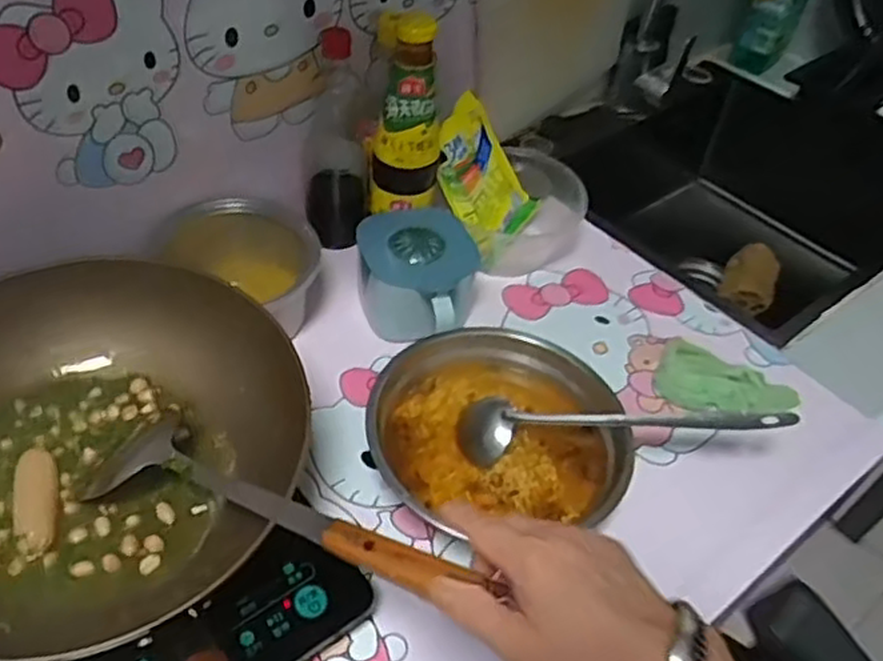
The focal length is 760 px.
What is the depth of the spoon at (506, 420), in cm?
63.1
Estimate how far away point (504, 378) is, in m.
0.62
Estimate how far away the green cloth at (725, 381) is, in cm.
71.2
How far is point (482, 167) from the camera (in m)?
0.81
